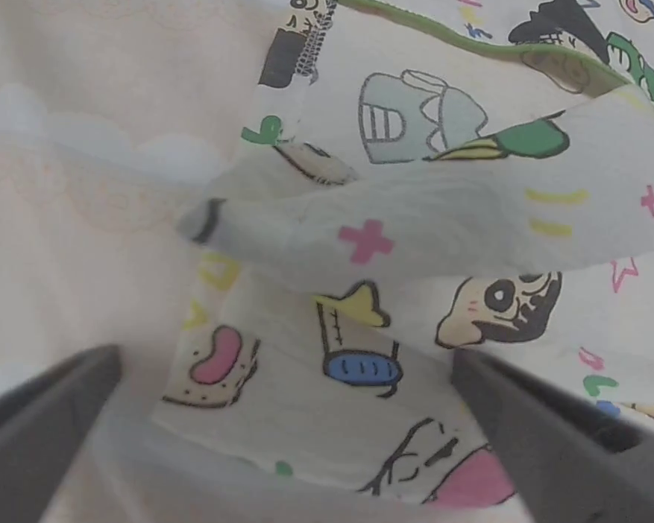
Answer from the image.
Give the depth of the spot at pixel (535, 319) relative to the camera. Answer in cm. 10.8 cm
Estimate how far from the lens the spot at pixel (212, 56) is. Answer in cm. 11.1 cm
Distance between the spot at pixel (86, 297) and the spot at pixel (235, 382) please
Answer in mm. 44 mm
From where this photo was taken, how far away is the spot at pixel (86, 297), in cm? 9.0 cm
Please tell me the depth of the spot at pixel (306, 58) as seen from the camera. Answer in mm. 116 mm
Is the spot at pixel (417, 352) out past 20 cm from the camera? no
